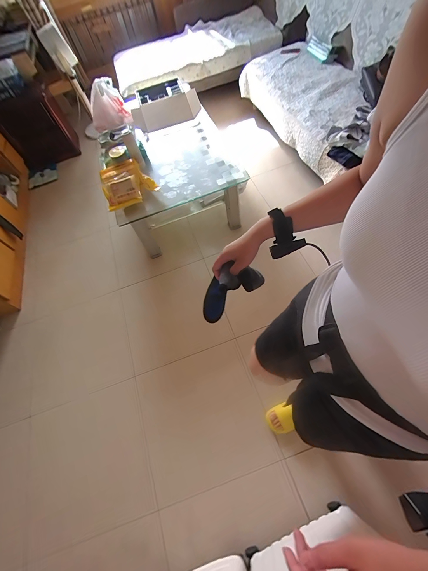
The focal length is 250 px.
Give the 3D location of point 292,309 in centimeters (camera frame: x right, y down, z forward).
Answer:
(19.1, 5.8, 61.7)

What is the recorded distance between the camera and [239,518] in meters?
1.02

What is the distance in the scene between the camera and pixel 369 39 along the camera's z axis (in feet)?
5.51

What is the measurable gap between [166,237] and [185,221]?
16.0 centimetres

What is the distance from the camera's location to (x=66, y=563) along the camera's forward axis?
3.341 feet

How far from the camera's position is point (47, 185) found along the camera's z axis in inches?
82.79

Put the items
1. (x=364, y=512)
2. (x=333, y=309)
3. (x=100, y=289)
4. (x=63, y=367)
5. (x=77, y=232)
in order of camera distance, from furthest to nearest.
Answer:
1. (x=77, y=232)
2. (x=100, y=289)
3. (x=63, y=367)
4. (x=364, y=512)
5. (x=333, y=309)

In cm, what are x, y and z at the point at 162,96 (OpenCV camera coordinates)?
(-38.0, -139.8, 187.5)

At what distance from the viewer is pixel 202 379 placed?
1.37m

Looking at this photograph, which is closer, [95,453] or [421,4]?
[421,4]

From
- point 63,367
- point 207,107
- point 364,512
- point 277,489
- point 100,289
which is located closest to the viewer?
point 364,512

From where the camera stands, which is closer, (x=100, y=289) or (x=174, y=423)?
(x=174, y=423)

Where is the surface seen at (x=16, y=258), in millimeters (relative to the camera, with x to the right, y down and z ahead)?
(-1274, -171, 1636)

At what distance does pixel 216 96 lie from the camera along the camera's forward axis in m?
2.32

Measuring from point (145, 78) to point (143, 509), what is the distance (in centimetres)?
301.0

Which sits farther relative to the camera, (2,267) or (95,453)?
(2,267)

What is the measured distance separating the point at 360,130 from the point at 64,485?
233.4cm

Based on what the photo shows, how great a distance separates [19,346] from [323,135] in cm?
224.6

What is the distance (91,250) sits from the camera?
5.806 feet

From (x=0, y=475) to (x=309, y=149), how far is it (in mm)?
2500

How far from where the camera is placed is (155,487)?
113.8 centimetres

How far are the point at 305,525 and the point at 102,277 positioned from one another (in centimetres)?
161.7

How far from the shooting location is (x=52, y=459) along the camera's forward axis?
1243 mm
